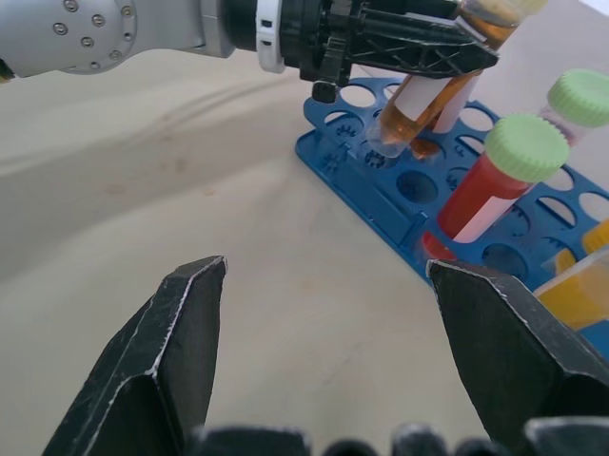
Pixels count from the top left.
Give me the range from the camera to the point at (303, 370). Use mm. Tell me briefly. Looks like 208 millimetres.
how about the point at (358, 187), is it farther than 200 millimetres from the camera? Yes.
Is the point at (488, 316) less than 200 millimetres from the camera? Yes.
